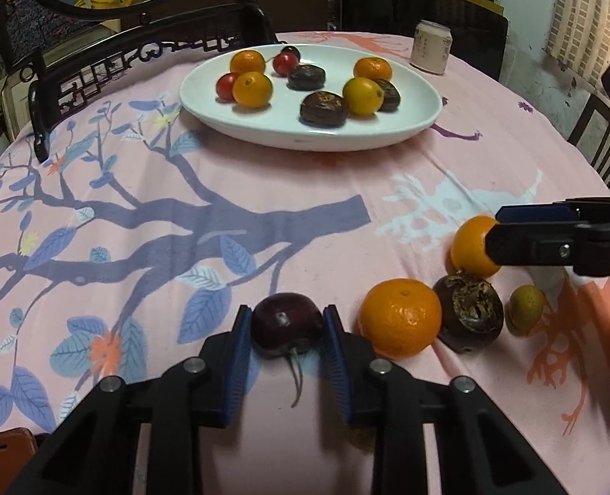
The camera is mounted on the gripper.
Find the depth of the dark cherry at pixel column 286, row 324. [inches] Roughly 4 in.
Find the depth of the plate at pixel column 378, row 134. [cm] The camera is 17 cm from the plate at pixel column 378, row 134.
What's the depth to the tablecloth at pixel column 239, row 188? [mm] Looks like 180 mm.
